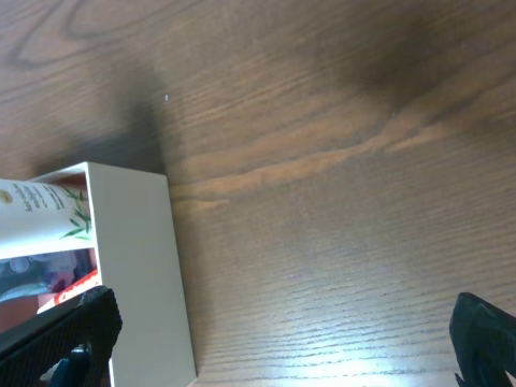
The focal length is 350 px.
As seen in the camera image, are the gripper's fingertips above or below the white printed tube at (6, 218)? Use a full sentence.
In the camera image, the gripper's fingertips are below the white printed tube at (6, 218).

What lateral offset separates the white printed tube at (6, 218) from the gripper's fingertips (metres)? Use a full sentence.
To line the gripper up with the white printed tube at (6, 218), it needs to move 0.169 metres left.

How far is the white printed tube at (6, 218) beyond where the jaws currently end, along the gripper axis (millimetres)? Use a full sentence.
Only counting the approach direction, the white printed tube at (6, 218) is forward of the fingertip plane by 115 millimetres.

